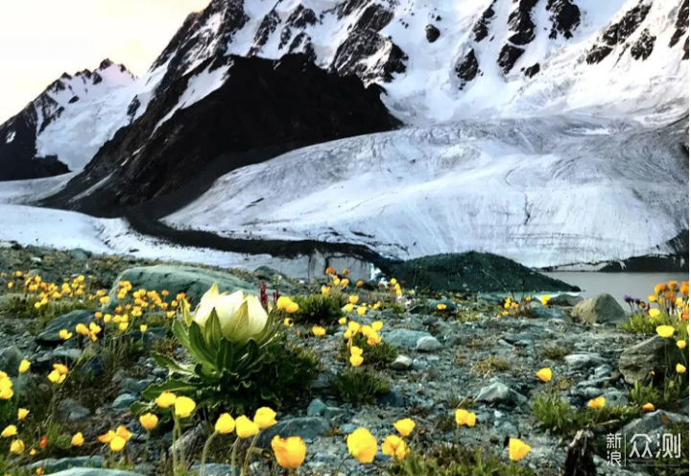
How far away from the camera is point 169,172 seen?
4719 centimetres

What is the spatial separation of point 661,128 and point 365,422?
1504 inches

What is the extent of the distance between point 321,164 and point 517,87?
103 ft

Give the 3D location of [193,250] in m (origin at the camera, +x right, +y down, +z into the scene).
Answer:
(-6.67, 0.57, 21.84)

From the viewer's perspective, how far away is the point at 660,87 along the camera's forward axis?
133 ft

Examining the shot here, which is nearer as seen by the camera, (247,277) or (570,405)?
(570,405)

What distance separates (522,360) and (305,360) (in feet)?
5.62

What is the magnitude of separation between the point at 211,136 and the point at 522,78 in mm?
37338

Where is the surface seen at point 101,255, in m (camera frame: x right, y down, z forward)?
(-8.05, 0.59, 16.42)

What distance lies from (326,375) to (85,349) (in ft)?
5.46

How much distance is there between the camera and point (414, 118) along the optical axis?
58312 mm

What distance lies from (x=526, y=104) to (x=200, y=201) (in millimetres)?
33279

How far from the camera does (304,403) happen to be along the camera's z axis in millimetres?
3080

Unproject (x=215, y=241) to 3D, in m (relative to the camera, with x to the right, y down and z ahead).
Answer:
(-6.15, 0.16, 23.56)

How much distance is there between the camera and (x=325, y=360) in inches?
149

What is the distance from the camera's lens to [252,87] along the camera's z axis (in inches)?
2067

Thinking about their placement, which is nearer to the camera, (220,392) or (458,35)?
(220,392)

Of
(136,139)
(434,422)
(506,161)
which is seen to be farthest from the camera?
(136,139)

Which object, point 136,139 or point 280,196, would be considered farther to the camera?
point 136,139

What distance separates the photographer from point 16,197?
62.9 m

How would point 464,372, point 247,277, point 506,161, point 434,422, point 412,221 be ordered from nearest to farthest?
point 434,422 → point 464,372 → point 247,277 → point 412,221 → point 506,161

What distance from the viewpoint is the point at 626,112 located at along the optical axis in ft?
131

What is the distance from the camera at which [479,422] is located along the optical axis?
2760 mm
